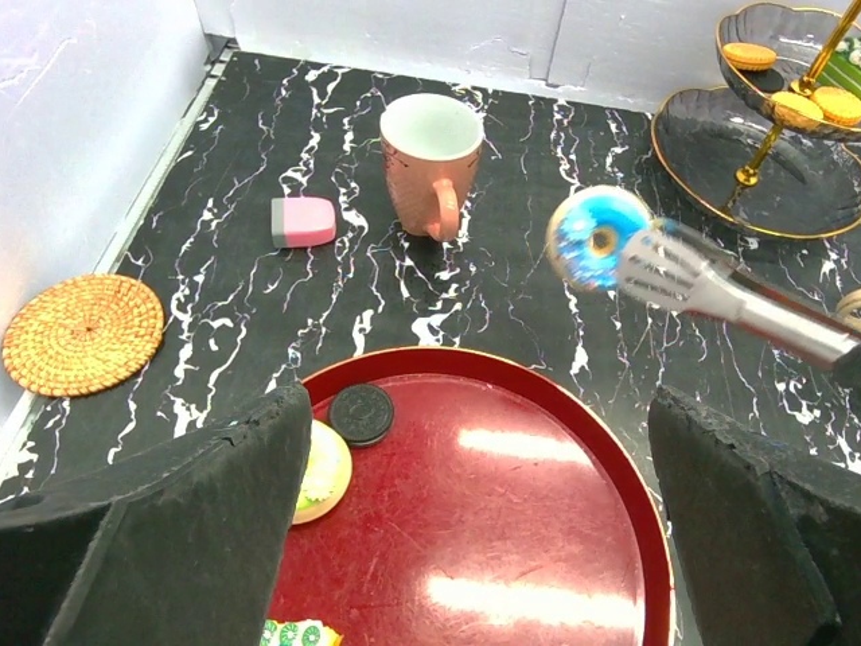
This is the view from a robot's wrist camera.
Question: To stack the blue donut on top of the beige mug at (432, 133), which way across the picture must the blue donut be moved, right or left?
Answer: left

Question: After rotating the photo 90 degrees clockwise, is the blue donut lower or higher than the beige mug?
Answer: lower

